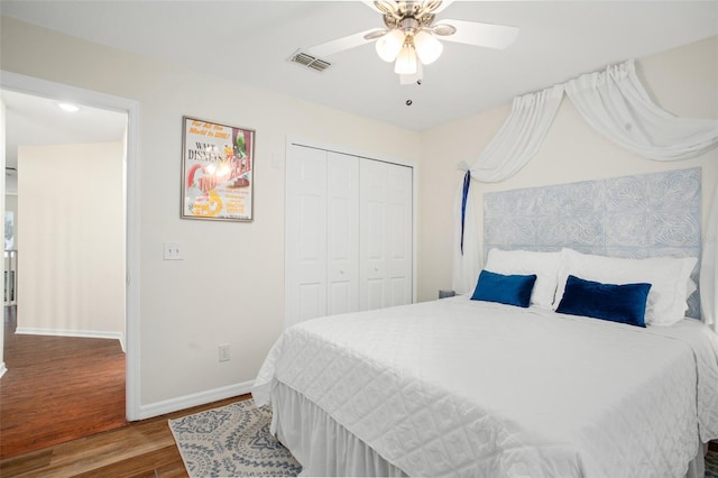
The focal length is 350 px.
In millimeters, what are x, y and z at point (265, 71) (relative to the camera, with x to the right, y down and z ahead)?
(-717, -1284, 2660)

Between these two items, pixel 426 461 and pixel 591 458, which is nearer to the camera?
pixel 591 458

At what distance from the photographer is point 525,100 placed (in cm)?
305

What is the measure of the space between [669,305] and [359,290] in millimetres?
2394

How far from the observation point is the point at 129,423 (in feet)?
7.59

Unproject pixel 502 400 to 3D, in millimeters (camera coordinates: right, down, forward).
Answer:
(450, 506, 1093)

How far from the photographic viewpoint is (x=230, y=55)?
8.00 ft

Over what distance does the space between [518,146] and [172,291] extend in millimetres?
3104

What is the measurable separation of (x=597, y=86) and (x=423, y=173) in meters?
1.83

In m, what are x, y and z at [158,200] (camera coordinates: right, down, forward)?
(-1.43, -0.28, 2.49)

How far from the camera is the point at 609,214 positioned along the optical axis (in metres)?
2.60

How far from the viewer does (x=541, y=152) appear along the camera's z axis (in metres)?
3.01

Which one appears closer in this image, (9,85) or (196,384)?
(9,85)

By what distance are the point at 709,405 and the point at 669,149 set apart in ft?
5.16

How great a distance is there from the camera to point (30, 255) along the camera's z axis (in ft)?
15.2

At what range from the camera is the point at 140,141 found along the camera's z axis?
2.42 meters

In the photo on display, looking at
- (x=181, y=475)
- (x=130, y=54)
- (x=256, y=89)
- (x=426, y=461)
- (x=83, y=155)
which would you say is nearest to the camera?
(x=426, y=461)

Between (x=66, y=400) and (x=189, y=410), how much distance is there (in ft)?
3.34

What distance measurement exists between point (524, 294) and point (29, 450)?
3.29 m

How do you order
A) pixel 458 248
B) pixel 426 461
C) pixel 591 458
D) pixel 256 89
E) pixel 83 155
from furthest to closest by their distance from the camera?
pixel 83 155
pixel 458 248
pixel 256 89
pixel 426 461
pixel 591 458

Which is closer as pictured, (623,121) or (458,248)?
(623,121)

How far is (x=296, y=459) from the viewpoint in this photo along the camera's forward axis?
6.13 feet

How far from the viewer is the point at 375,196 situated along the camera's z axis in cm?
372
